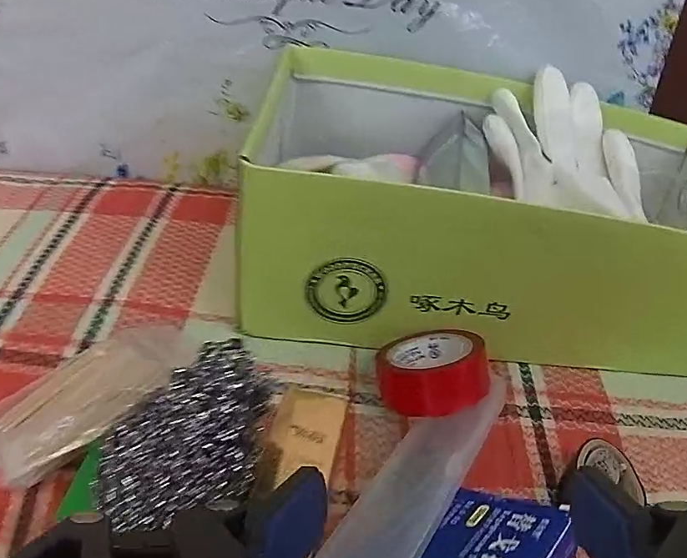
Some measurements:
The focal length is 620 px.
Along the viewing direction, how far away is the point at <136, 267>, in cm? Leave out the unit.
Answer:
31.4
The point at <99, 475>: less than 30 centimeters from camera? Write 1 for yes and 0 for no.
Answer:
1
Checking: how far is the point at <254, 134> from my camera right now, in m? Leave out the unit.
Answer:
0.251
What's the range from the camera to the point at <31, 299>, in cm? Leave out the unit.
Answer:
28.5
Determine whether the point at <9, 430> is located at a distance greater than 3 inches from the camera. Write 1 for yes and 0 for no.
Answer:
1
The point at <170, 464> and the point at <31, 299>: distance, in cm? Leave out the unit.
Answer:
16.8
